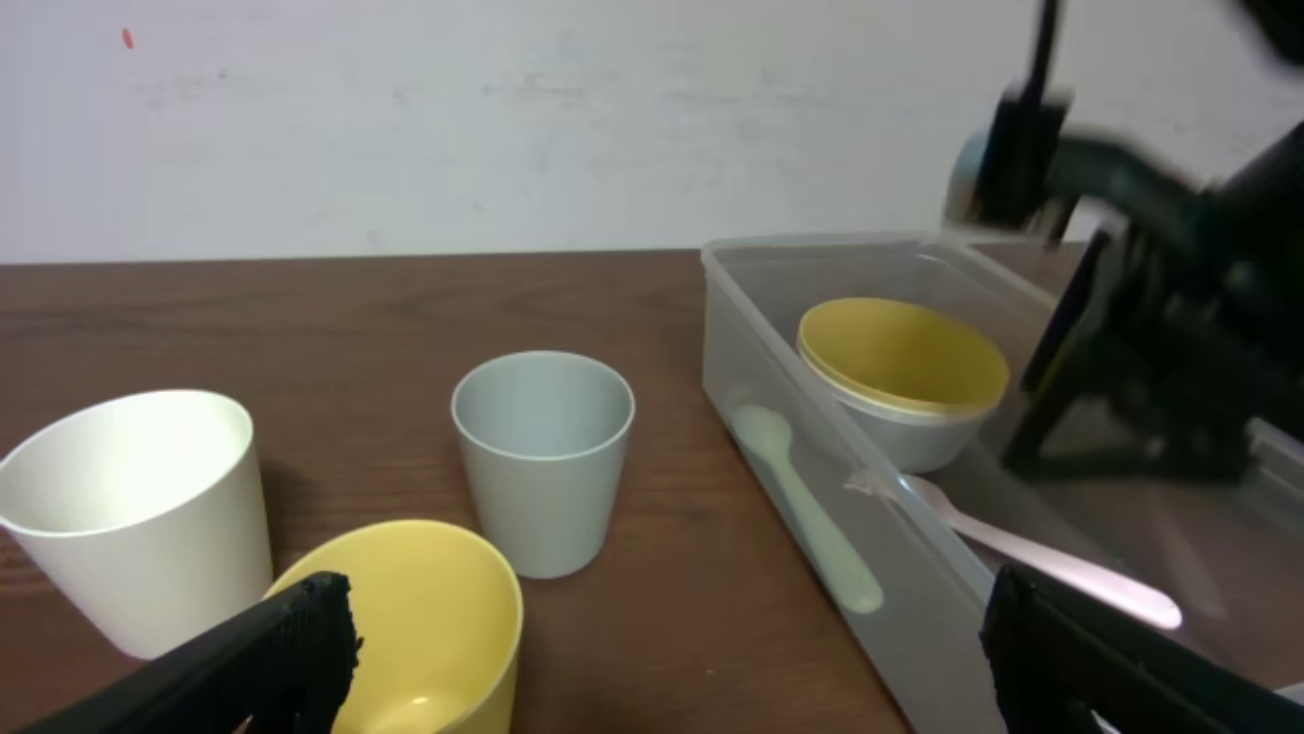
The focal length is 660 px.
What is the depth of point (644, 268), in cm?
59.9
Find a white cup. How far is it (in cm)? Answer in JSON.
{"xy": [166, 459], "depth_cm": 27.3}
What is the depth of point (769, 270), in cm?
42.5
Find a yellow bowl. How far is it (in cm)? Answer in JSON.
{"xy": [907, 357], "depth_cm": 41.5}
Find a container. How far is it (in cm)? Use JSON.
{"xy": [1207, 541], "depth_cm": 29.4}
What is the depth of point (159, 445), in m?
0.27
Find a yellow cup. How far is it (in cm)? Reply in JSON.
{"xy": [437, 608], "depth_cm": 23.3}
